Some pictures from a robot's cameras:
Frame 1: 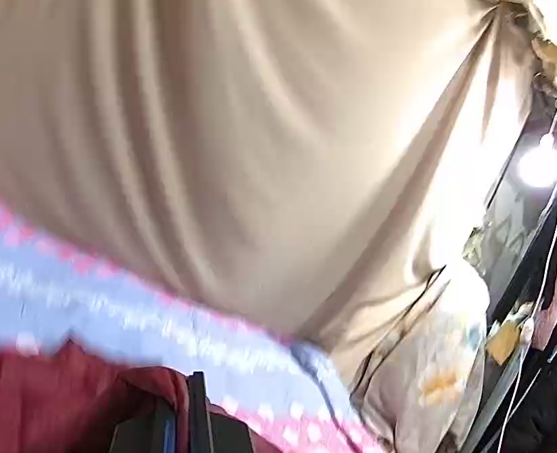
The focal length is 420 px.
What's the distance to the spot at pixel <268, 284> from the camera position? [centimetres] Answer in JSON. {"value_cm": 101.2}
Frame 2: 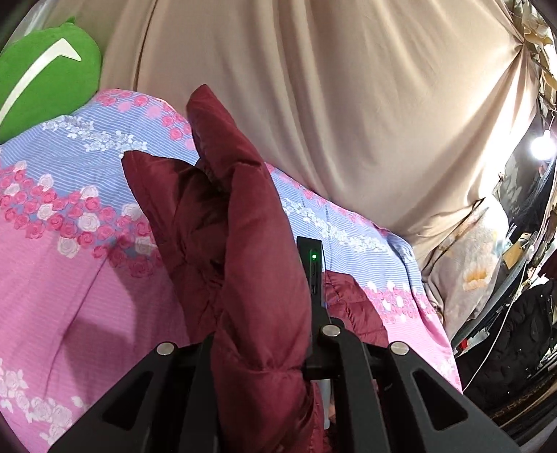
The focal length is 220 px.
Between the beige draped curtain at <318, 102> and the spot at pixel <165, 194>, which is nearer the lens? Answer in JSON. {"value": "spot at pixel <165, 194>"}
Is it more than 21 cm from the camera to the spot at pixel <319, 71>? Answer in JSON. {"value": true}
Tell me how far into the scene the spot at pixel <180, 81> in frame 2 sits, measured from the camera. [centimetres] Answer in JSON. {"value_cm": 39.4}
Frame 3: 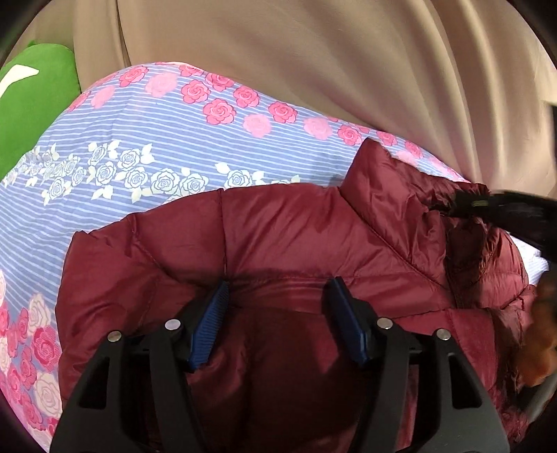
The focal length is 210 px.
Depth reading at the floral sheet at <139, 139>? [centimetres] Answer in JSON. {"value_cm": 15.7}
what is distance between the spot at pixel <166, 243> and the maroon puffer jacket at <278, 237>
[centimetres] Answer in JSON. {"value_cm": 6.9}
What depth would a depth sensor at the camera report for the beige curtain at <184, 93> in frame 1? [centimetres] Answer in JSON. {"value_cm": 70.0}
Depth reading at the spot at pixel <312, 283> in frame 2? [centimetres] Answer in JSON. {"value_cm": 22.5}
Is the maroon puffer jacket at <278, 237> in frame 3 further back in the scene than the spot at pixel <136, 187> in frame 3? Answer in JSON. {"value": false}
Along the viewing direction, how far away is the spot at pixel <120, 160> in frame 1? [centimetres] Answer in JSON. {"value_cm": 70.5}
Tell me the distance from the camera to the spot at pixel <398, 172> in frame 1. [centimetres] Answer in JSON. {"value_cm": 106.6}
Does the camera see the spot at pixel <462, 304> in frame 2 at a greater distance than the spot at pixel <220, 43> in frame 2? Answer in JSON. {"value": true}
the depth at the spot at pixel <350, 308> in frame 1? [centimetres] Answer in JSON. {"value_cm": 112.1}
